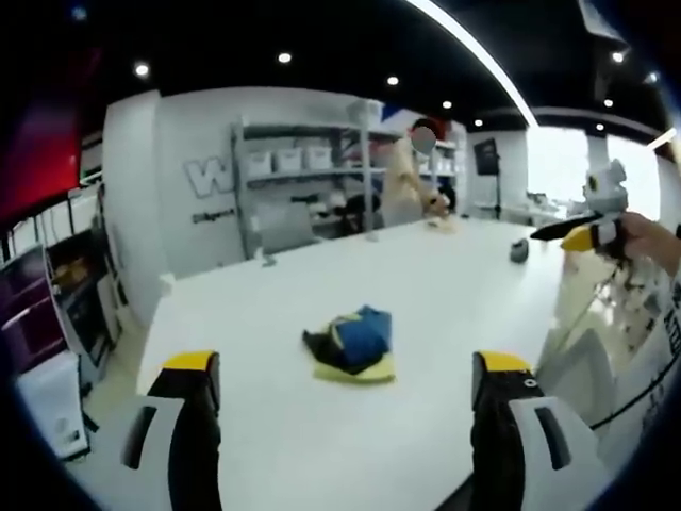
Measured from the camera, the surface at (360, 371) is 0.38 metres away.
As for the surface at (362, 422) and the surface at (377, 153), the farther away is the surface at (377, 153).
Comparing how far the surface at (420, 211) and the surface at (490, 109) are from the camera, the nearer is the surface at (420, 211).
Measured from the camera, the surface at (265, 252) is 1.88 metres away.
In camera coordinates, the surface at (184, 197) has a depth of 2.09 metres.
